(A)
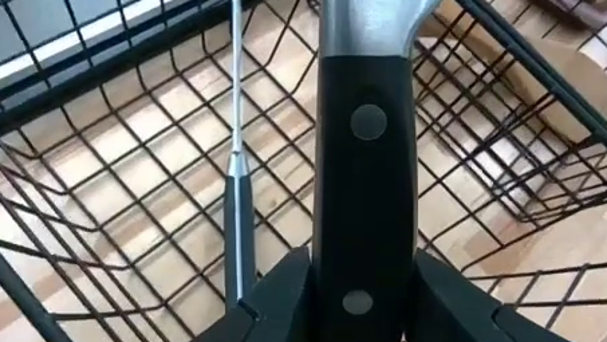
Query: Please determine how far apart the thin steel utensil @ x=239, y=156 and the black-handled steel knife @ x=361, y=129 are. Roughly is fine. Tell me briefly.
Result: It comes to 20 centimeters.
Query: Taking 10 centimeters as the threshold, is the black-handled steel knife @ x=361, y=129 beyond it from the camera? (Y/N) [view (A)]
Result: N
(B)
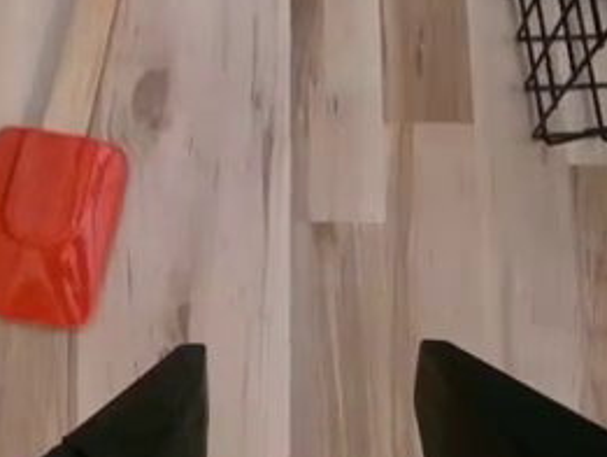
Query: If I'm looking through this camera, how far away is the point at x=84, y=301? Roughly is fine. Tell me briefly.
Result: 32 centimeters.
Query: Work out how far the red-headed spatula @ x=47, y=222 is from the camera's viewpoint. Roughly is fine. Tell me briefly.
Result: The depth is 32 centimeters.
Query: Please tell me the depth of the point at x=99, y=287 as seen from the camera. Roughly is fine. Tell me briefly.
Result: Depth: 32 centimeters.
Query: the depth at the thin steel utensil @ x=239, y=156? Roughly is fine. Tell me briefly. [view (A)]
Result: Around 27 centimeters.
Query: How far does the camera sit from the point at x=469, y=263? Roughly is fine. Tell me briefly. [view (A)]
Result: It's about 29 centimeters away.
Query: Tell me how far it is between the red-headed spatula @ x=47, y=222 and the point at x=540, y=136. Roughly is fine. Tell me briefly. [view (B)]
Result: approx 23 centimeters
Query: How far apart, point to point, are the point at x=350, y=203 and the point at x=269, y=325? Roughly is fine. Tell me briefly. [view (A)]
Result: Best guess: 3 centimeters.
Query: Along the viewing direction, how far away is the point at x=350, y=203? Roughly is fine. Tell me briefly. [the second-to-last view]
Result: Its depth is about 8 centimeters.
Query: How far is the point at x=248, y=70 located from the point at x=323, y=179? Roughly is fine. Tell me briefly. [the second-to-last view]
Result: They're about 25 centimeters apart.
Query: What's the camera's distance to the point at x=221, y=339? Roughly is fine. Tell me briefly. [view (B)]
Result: It's 33 centimeters away.
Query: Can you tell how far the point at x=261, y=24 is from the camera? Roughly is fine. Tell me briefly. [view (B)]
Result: Looks like 37 centimeters.
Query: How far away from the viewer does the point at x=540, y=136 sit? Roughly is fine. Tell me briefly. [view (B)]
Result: Depth: 37 centimeters.
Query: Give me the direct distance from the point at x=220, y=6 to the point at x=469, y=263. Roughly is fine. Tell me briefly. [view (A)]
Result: Somewhere around 25 centimeters.
